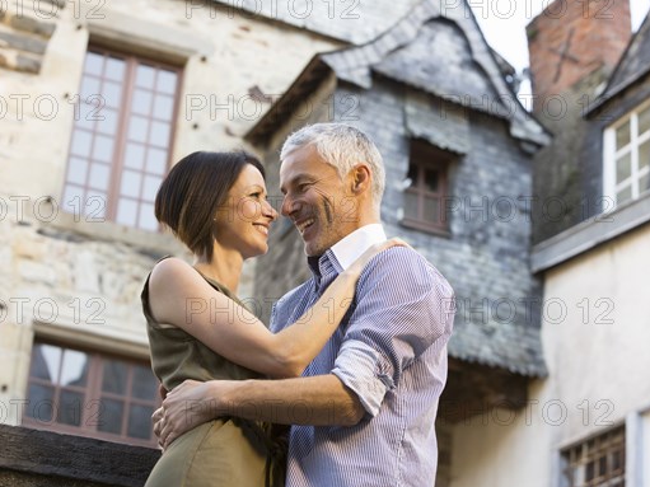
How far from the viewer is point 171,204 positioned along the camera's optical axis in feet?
11.7

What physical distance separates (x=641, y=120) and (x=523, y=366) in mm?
2975

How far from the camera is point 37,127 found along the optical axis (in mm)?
13423

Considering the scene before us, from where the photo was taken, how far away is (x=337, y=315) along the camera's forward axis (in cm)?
332

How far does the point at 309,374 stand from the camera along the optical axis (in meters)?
3.41

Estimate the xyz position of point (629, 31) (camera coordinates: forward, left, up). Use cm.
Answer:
(1714, -382, 267)

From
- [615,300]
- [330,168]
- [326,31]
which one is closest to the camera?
[330,168]

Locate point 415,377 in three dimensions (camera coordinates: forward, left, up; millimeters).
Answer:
(3305, -219, -324)

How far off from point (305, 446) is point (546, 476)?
10.2m

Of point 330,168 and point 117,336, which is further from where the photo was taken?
point 117,336

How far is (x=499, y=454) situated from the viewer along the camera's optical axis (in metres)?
13.7

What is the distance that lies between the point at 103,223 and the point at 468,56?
436 centimetres

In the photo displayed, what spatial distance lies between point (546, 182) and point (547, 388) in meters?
3.42

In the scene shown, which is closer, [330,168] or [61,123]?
[330,168]

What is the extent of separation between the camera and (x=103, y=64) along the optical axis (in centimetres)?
1423

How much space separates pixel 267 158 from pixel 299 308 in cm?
1074

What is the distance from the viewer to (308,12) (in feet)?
50.2

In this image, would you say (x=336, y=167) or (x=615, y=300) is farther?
(x=615, y=300)

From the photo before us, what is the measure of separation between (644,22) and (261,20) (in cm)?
421

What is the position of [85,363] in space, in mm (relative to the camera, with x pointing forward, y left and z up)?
(12914, 2274, -1137)

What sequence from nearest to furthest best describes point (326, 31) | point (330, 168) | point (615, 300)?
point (330, 168), point (615, 300), point (326, 31)

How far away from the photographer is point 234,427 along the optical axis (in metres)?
3.16

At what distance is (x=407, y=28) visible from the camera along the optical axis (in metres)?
14.4
